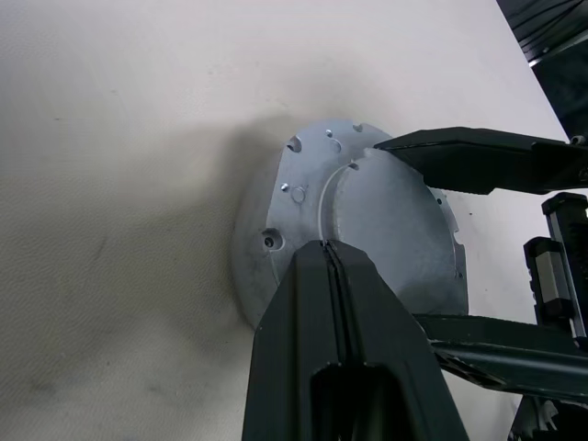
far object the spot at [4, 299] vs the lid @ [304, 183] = the lid @ [304, 183]
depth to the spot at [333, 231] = 0.114m
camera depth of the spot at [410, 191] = 0.137m
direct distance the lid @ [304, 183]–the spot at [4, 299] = 0.086m
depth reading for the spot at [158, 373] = 0.103m
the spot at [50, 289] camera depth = 0.093m
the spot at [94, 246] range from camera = 0.102m
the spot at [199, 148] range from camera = 0.131m
